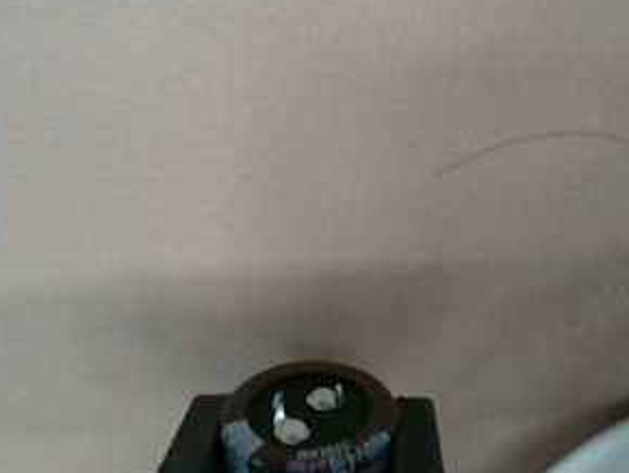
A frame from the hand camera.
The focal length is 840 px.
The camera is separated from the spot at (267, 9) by 15.2cm.
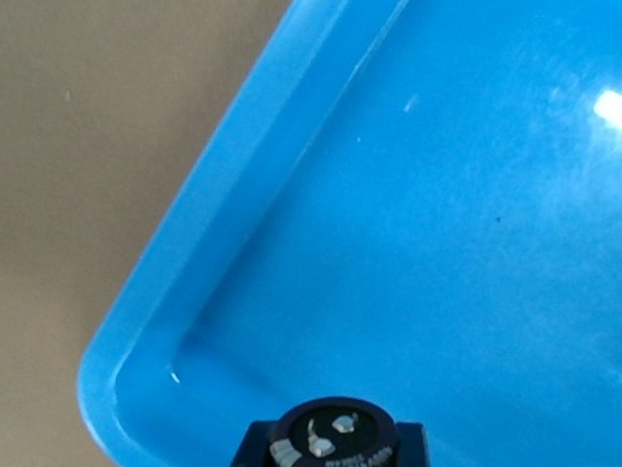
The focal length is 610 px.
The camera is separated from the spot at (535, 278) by 20.9cm.
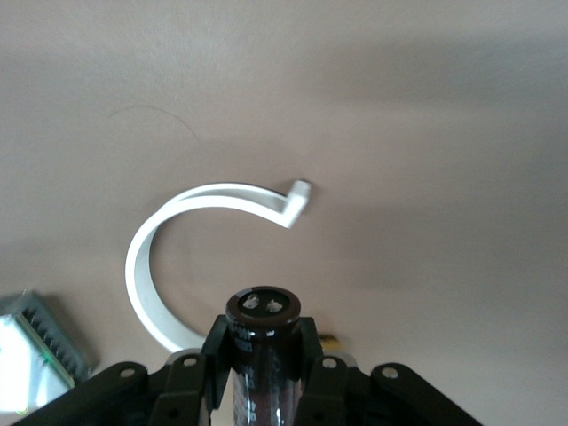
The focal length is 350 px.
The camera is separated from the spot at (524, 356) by 28.4cm.
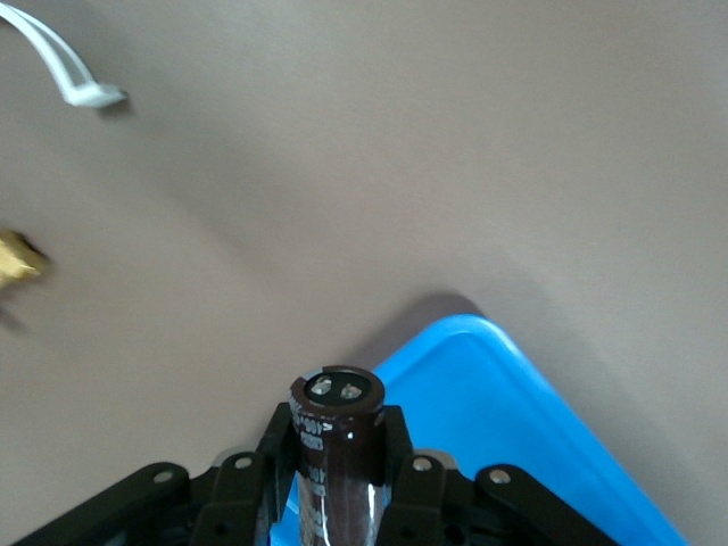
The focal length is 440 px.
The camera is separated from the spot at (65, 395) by 36.6cm.
